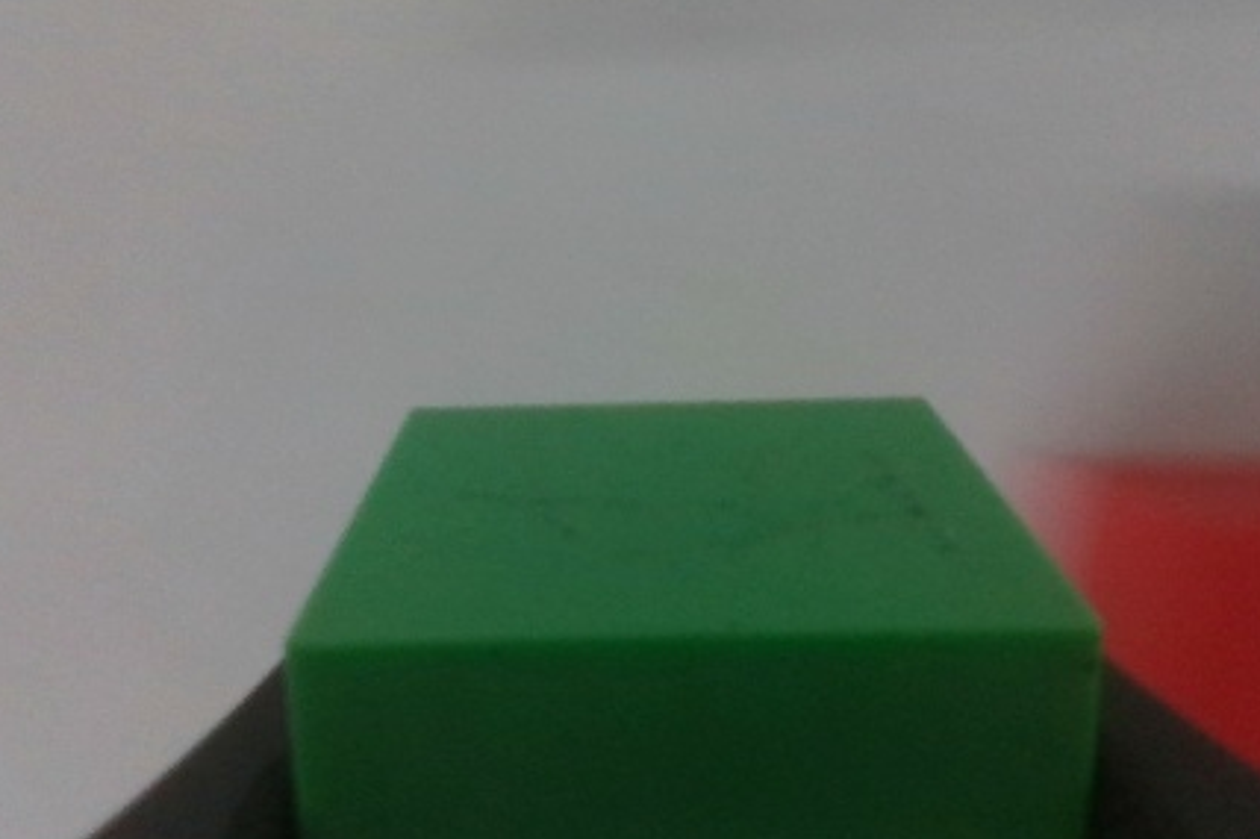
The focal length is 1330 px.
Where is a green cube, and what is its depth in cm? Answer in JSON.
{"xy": [693, 657], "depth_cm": 8.7}
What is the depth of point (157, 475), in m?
0.24
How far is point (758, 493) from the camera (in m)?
0.12
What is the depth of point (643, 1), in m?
0.23
